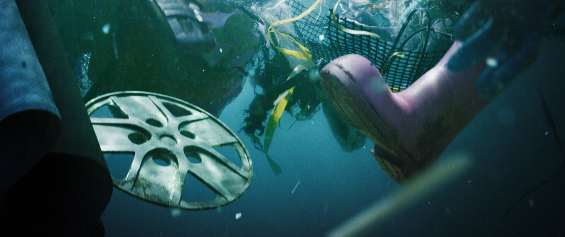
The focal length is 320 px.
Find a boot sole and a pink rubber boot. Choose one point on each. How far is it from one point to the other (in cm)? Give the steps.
Boot sole: pixel (360, 123), depth ~ 64.6 cm
Pink rubber boot: pixel (404, 111), depth ~ 61.6 cm
Offset across the image ~ 8.0 cm
Depth offset = 64.6 - 61.6 = 3.0 cm
Straight-line distance = sqrt(offset across the image**2 + depth offset**2) = sqrt(8.0**2 + 3.0**2) = 8.5 cm
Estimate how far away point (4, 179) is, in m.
0.372
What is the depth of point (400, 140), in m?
0.608
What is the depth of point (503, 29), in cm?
48.7
